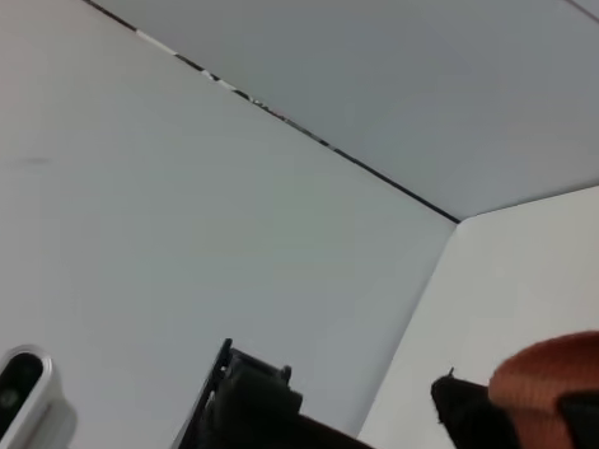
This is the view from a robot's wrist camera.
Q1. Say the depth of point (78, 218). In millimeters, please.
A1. 777 mm.

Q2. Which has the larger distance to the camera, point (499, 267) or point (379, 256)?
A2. That's point (379, 256).

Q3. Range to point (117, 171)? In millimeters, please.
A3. I'd say 790 mm.

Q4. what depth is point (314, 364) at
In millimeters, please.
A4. Point (314, 364) sits about 830 mm away.

